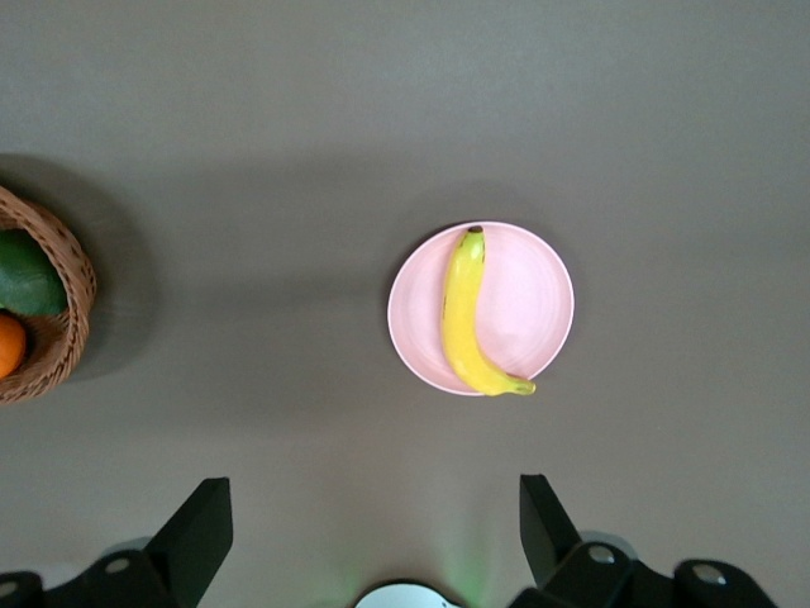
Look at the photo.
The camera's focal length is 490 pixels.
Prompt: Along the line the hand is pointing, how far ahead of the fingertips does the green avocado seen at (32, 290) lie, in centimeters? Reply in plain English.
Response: Looking down the gripper's axis, the fingertips are behind the green avocado seen at (32, 290) by 29.5 centimeters.

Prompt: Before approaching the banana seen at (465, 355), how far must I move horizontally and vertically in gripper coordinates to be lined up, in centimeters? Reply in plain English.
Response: The in-plane displacement from the gripper axis to the banana seen at (465, 355) amounts to 7.4 centimeters to the right and 3.4 centimeters down.

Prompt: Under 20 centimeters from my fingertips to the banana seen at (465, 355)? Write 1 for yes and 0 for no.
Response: 0

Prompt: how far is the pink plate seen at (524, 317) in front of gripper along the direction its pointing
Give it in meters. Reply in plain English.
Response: To be level with the pink plate seen at (524, 317), the gripper must still advance 0.375 meters.

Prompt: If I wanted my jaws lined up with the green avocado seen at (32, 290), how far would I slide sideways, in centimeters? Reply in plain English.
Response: The TCP must translate sideways to align with the green avocado seen at (32, 290), by 33.5 centimeters to the left.

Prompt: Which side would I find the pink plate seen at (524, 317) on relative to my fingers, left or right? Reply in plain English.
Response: From the hand's current position, the pink plate seen at (524, 317) is to the right.

